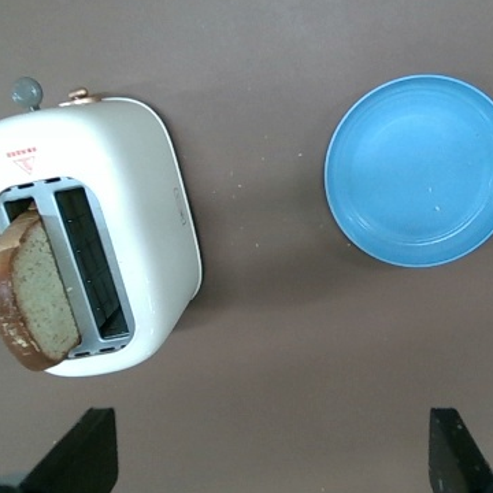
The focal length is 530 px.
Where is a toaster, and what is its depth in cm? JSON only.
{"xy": [92, 158], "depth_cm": 40.1}
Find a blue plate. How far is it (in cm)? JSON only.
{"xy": [421, 160], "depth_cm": 55.1}
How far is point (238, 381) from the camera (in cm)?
62.7
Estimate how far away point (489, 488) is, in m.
0.11
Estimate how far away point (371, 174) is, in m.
0.56
